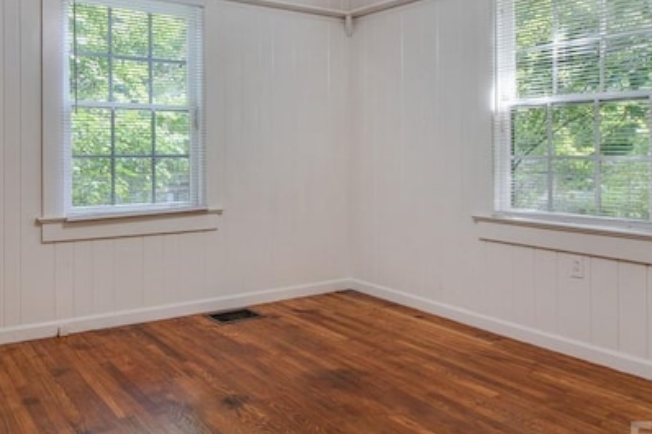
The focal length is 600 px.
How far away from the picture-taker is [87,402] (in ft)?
9.20

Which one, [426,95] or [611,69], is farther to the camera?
[426,95]

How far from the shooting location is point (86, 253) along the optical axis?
152 inches

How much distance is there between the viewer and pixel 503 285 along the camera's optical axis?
4.03 m

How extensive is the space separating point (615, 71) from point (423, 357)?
1.91 meters

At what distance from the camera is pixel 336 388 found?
3.07m

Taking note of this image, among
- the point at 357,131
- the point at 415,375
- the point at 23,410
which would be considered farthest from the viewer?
the point at 357,131

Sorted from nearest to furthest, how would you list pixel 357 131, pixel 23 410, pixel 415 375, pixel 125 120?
pixel 23 410 < pixel 415 375 < pixel 125 120 < pixel 357 131

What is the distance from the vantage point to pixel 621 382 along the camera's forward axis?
3268 millimetres

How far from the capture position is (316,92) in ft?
16.1

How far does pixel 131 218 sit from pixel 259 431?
1.97 metres

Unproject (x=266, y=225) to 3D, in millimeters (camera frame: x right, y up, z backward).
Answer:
(-480, -61, -4720)

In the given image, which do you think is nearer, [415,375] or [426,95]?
[415,375]

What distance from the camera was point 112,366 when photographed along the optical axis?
3288mm

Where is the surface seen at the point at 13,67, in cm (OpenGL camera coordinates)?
(-192, 91, -346)

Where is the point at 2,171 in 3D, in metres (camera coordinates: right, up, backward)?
(-1.98, 0.28, -3.48)

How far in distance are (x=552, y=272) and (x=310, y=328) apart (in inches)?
61.3

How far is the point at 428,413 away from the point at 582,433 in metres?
0.62

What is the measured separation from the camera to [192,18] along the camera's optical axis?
417 cm

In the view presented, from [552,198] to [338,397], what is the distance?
1.81 metres

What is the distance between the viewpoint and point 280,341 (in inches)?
150

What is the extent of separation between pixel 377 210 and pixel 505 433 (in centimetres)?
250

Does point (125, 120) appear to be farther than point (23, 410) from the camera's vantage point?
Yes
